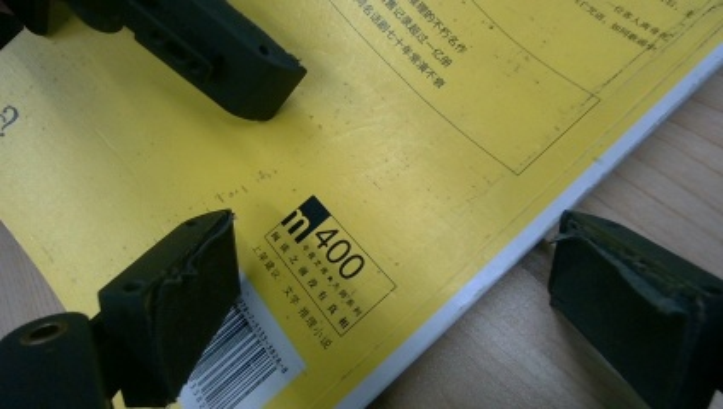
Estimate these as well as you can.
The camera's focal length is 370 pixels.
(1) Tell me the distance between the spot at pixel column 582, row 263 and the spot at pixel column 256, row 208. [metres] Use a full sentence.
Solution: The segment joining the spot at pixel column 582, row 263 and the spot at pixel column 256, row 208 has a length of 0.079m.
(2) What's the distance to the spot at pixel column 648, row 251 from the camera position (metres)? Use a full sentence.
Solution: Seen from the camera, the spot at pixel column 648, row 251 lies at a depth of 0.067m.
(3) camera to the spot at pixel column 256, row 208 distance pls
[metres] Use a full sentence.
Solution: The picture puts the spot at pixel column 256, row 208 at a depth of 0.102m.
(4) Camera-to-spot at pixel column 63, row 176 range (metres)? Use a full sentence.
Solution: The spot at pixel column 63, row 176 is at a depth of 0.121m.
(5) Depth of the spot at pixel column 393, row 179 from the viewer (metres)? Use a full sentence.
Solution: The spot at pixel column 393, row 179 sits 0.097m from the camera.
